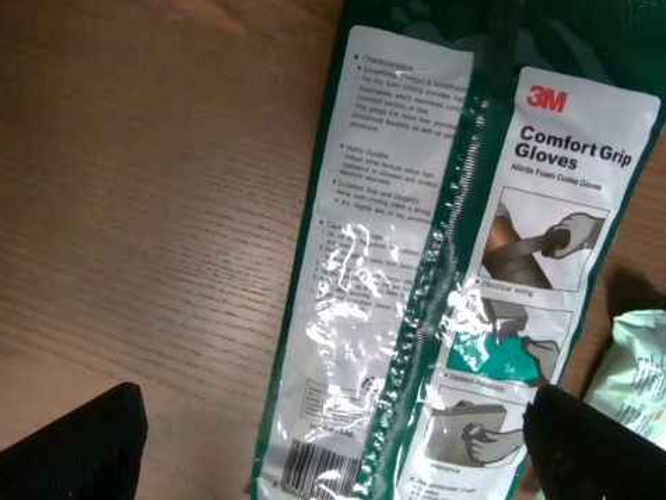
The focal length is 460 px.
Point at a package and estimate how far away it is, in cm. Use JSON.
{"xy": [501, 94], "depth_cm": 17.7}
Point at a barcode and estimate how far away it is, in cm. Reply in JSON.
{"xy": [321, 471], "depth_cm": 22.8}
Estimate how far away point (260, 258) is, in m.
0.215
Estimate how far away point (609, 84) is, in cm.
17.7
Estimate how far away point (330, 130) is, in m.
0.187
